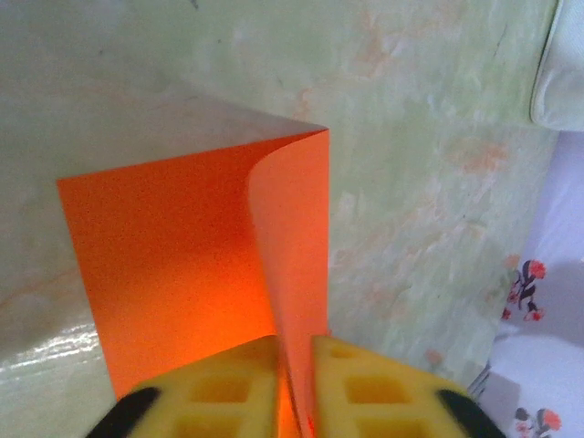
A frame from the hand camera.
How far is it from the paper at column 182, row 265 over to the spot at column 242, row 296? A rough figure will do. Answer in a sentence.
distance from the paper at column 182, row 265 to the spot at column 242, row 296 is roughly 3 centimetres
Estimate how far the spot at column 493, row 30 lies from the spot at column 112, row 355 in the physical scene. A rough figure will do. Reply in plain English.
Straight-line distance, the spot at column 112, row 355 to the spot at column 493, row 30: 29 centimetres.
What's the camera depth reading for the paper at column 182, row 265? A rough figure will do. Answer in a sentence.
The image puts the paper at column 182, row 265 at a depth of 11 centimetres.
